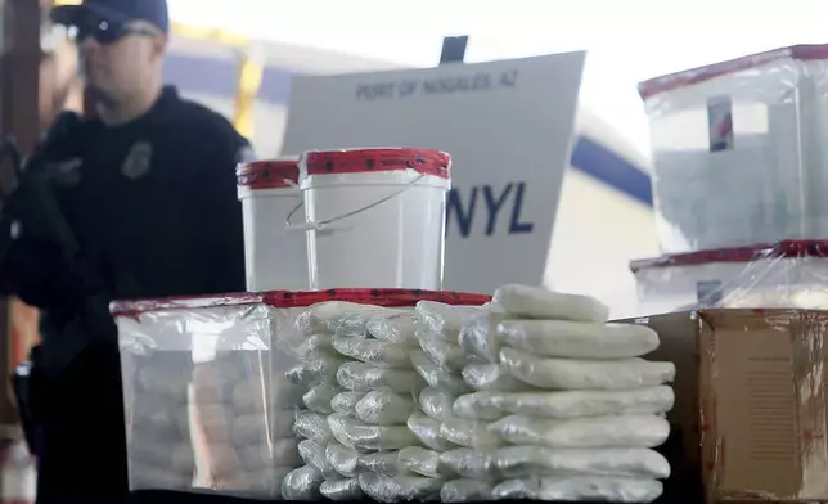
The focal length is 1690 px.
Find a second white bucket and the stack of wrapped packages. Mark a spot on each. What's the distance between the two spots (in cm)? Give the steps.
Second white bucket: at (376, 217), depth ≈ 298.0 cm
Stack of wrapped packages: at (351, 400), depth ≈ 273.4 cm
Difference across the image ≈ 30.3 cm
Depth difference = 298.0 - 273.4 = 24.6 cm
Total distance = √(difference across the image² + depth difference²) = √(30.3² + 24.6²) = 39.0 cm
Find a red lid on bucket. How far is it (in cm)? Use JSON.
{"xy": [377, 161], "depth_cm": 297.1}
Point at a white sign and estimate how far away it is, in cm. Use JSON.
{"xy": [480, 144], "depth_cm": 378.9}
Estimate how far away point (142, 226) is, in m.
4.54
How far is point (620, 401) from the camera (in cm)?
244.7
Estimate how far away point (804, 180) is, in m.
3.17
